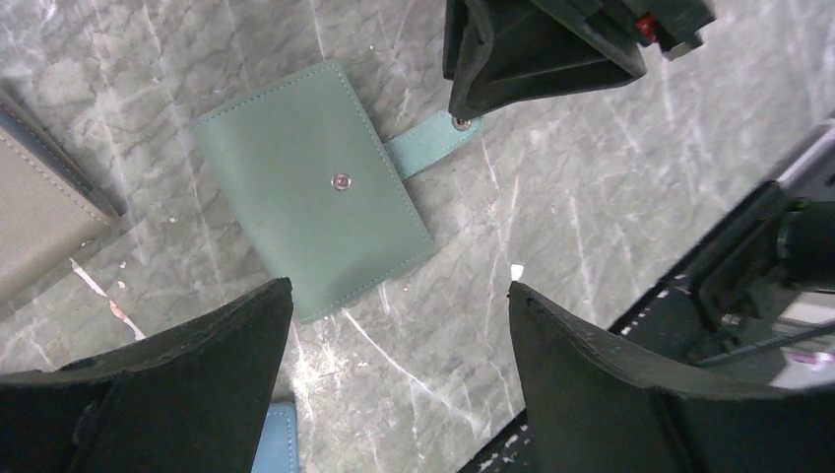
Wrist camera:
Question: To lose sight of the grey-brown wallet at (39, 218) as quickly as possible by panning, which way should the camera go, left or right?
Answer: right

Question: Would the grey-brown wallet at (39, 218) get closer to the centre if the camera's view shifted left?
Answer: yes

